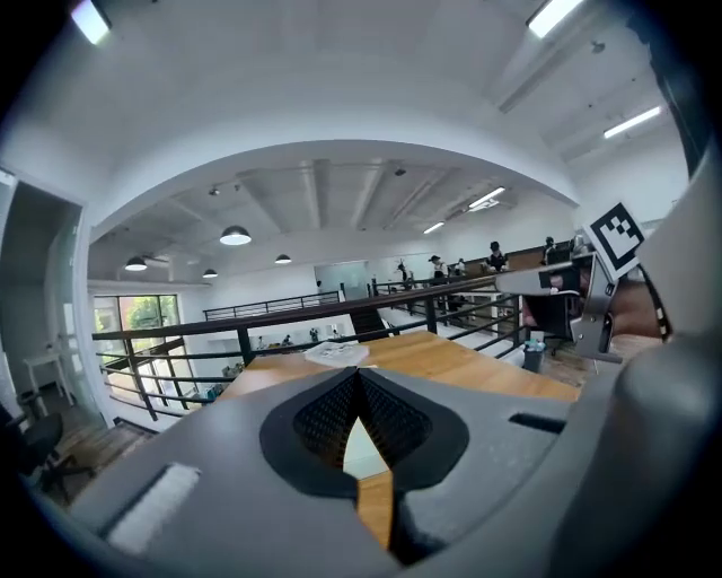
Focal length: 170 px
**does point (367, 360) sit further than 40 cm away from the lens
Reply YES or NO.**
YES

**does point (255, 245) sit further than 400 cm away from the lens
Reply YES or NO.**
YES

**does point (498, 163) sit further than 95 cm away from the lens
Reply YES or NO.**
YES

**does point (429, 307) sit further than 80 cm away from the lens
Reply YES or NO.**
YES

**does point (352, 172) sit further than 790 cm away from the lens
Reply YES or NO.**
NO

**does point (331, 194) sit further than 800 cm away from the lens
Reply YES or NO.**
NO

